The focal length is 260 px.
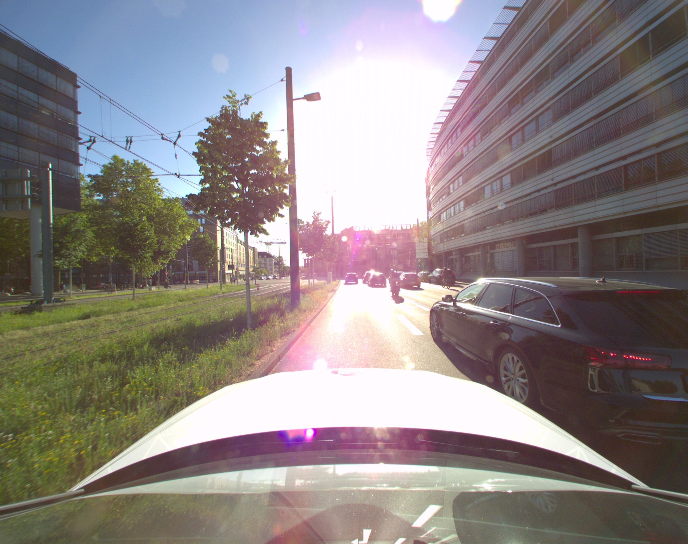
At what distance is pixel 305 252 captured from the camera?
17.6 meters

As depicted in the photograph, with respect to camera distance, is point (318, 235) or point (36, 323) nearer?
point (36, 323)

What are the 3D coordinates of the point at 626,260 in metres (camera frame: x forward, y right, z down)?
(19.84, 21.40, -0.78)

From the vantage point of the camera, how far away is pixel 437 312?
18.3 feet

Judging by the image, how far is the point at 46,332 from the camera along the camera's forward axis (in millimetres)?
8295

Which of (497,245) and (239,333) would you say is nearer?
(239,333)

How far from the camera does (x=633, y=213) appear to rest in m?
14.8

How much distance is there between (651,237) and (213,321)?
22.9 meters

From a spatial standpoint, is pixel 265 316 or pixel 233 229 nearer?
pixel 233 229

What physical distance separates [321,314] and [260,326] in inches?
111

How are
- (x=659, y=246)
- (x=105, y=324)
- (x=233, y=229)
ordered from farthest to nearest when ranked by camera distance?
(x=659, y=246) → (x=105, y=324) → (x=233, y=229)

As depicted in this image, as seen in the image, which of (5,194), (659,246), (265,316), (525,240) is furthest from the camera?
(525,240)

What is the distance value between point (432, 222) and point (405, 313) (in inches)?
1641

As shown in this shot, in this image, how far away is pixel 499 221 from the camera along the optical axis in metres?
26.0

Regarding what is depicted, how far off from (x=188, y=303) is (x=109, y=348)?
474 inches

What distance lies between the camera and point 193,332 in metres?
6.50

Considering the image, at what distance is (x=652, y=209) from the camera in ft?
45.8

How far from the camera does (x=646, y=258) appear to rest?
15.2 meters

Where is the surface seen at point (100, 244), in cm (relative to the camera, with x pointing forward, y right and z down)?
(3907, -3769, -385)

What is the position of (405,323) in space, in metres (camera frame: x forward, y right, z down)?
(7.61, 1.69, 1.54)

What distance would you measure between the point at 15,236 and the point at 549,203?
66567 mm

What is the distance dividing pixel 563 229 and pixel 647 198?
647 cm

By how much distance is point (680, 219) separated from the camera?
13706 mm
